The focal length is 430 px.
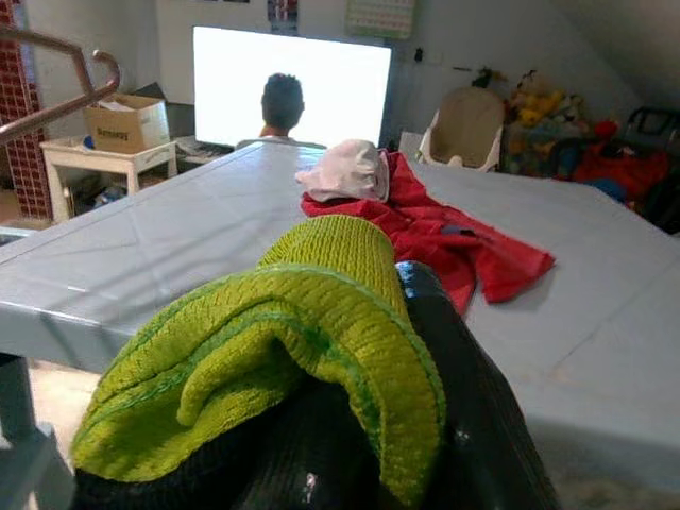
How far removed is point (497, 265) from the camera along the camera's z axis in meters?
0.408

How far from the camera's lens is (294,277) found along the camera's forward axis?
5.7 centimetres

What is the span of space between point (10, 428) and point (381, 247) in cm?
91.3

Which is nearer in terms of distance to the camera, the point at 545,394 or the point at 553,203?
the point at 545,394

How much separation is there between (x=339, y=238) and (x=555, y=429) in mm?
247

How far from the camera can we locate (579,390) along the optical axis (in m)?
0.288

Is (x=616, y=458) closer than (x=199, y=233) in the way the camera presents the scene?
Yes

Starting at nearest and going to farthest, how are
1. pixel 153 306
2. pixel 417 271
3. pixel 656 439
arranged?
pixel 417 271
pixel 656 439
pixel 153 306

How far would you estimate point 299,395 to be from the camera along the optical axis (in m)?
0.059

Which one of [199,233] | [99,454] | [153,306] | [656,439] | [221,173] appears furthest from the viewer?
[221,173]

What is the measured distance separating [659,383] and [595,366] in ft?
0.139

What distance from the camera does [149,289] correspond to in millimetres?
341

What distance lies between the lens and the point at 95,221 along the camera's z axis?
0.456 meters

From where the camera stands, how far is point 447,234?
434 millimetres

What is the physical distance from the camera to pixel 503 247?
0.440 metres

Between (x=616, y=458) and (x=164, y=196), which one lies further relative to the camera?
(x=164, y=196)

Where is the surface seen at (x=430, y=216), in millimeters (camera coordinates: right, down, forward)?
(103, -39, 486)

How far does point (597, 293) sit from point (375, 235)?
42.9 centimetres

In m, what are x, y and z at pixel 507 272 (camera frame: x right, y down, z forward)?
(0.159, 0.021, 0.406)

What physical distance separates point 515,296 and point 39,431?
2.769 feet

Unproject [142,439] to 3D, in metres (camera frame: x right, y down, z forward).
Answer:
(-0.026, 0.025, 0.057)

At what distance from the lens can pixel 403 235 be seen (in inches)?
17.57

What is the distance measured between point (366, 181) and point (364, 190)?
0.040 ft
